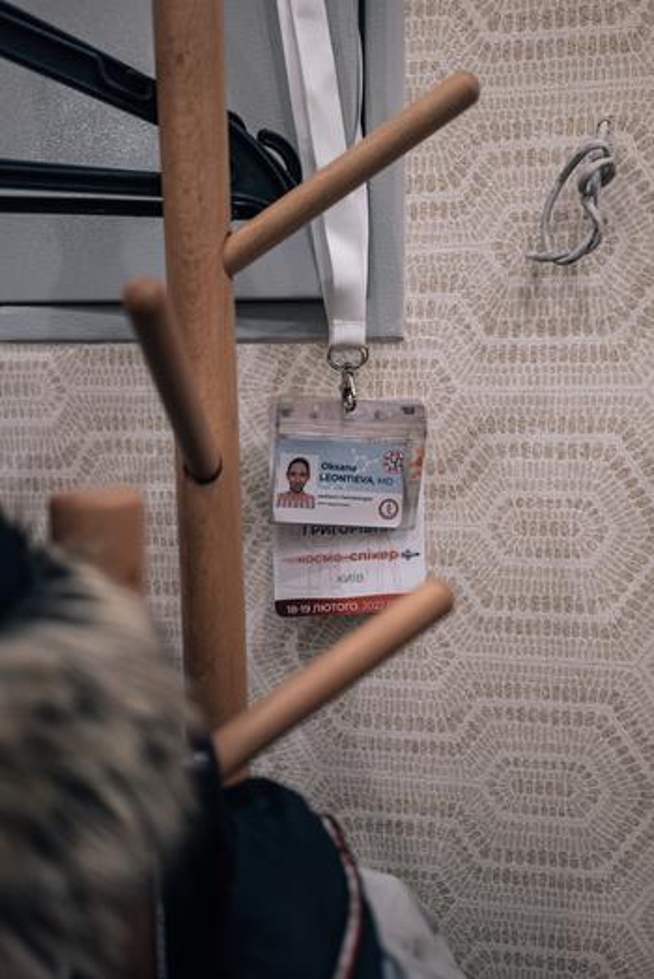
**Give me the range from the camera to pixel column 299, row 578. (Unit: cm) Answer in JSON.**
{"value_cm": 92.3}

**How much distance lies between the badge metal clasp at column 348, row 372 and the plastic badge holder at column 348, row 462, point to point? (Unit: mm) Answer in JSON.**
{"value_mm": 60}

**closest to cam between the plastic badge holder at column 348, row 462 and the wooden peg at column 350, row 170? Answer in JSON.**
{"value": "wooden peg"}

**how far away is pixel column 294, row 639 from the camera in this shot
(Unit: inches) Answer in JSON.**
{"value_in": 37.0}

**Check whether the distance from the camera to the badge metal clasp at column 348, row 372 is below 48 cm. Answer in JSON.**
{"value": false}

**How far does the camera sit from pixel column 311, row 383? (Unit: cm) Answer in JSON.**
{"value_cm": 91.3}

